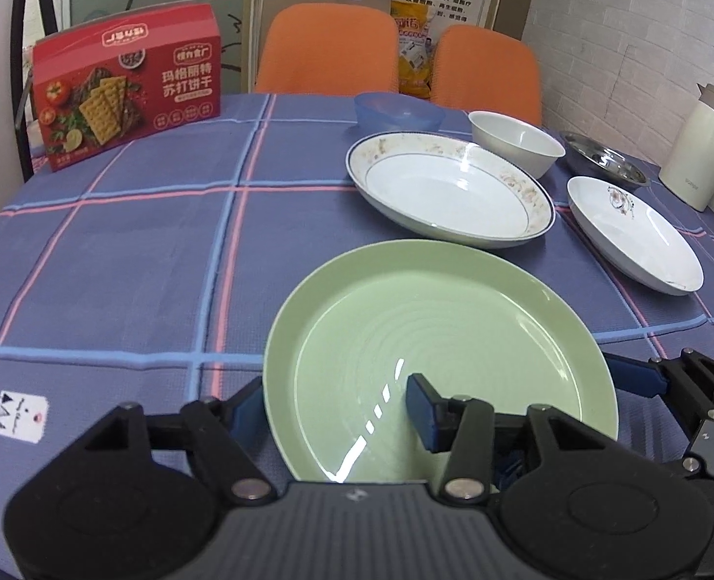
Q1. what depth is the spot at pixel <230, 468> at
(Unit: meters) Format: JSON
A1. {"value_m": 0.067}

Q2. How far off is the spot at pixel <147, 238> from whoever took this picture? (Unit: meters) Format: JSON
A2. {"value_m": 0.231}

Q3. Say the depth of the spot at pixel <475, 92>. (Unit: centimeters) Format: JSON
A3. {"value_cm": 90.7}

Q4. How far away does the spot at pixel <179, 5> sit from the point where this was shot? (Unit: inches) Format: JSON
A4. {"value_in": 11.9}

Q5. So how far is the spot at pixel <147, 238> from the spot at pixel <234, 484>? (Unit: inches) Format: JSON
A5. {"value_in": 8.9}

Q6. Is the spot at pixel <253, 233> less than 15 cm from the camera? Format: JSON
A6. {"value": false}

